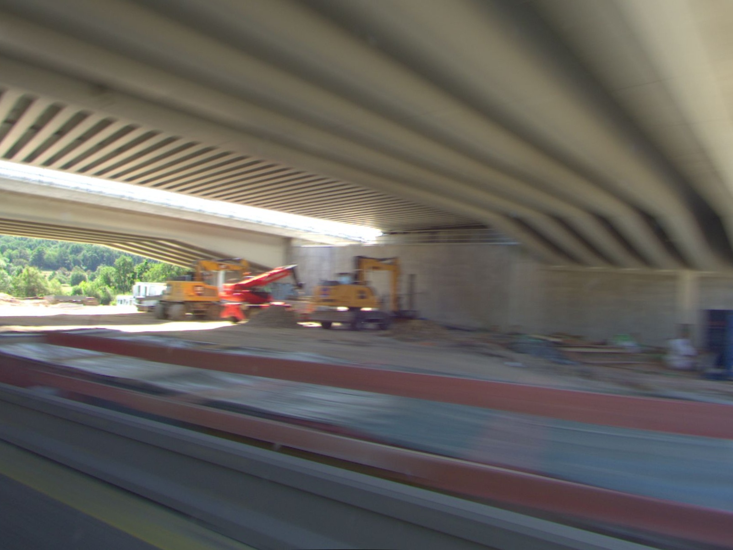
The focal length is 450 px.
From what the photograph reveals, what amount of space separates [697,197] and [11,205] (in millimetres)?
34269

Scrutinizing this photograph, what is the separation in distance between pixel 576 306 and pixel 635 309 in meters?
2.91

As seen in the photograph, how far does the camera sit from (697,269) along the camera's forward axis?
2438cm

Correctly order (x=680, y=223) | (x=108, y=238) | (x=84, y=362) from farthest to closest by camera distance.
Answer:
(x=108, y=238) → (x=680, y=223) → (x=84, y=362)

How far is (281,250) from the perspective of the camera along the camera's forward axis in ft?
126

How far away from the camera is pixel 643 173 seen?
46.2ft

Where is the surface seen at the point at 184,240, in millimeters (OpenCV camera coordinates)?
(-13055, -2396, 31662)

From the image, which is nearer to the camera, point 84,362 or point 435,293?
point 84,362

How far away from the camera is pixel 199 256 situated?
36.8 m

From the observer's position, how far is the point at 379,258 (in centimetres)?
3368

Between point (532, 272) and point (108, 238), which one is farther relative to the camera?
point (108, 238)

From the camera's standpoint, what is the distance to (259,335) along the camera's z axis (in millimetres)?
20267

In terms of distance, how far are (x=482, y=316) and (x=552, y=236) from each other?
29.0 feet

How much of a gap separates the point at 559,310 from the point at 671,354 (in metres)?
6.51

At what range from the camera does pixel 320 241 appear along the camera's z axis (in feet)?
130

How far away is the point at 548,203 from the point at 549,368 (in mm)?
5579

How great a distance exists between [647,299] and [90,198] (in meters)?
32.4

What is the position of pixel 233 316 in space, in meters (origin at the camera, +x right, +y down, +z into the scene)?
(-8.57, 2.57, 28.43)

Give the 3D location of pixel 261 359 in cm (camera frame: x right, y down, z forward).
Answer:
(-193, 148, 813)

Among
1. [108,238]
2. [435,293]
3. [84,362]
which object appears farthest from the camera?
[108,238]

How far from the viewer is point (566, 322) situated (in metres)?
27.4

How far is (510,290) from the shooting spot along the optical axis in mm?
29029

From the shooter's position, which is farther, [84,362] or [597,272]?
[597,272]
